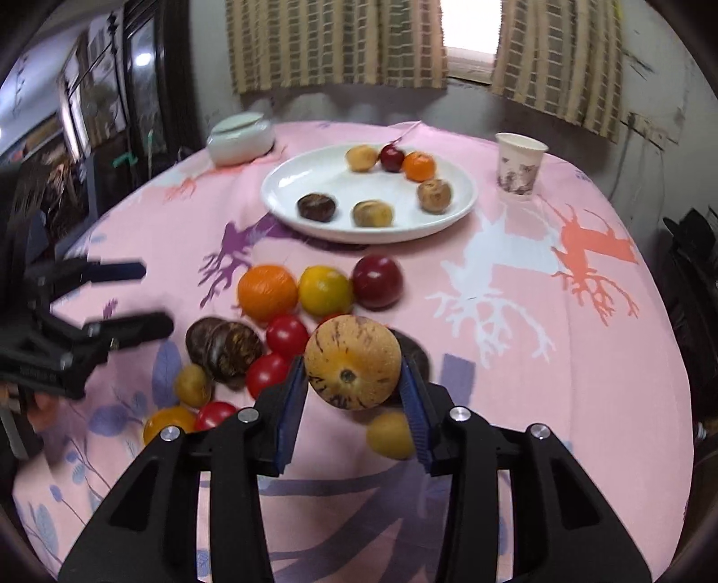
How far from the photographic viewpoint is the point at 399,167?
1.179ft

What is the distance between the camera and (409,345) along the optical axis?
0.16 metres

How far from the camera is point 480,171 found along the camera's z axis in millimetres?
375

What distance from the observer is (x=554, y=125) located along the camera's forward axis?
0.65 meters

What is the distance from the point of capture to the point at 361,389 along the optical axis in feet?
0.34

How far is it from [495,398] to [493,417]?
0.53 inches

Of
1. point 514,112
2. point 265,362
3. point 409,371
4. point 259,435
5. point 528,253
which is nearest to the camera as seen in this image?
point 259,435

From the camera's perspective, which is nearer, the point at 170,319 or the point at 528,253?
the point at 170,319

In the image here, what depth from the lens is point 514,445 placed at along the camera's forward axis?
65 mm

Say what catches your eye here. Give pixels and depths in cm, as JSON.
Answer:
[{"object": "yellow purple-streaked melon", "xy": [353, 362], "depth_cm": 10.2}]

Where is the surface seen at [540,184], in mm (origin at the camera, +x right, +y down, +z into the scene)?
(303, -177, 353)

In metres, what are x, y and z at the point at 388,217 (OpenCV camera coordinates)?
(0.030, -0.068, 0.242)

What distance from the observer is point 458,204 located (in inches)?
11.23

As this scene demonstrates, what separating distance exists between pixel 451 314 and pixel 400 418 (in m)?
0.10

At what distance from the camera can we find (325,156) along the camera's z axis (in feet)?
1.25

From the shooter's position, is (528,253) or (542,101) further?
(542,101)

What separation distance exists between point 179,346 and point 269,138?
44.4 centimetres

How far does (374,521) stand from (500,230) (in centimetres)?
29.2
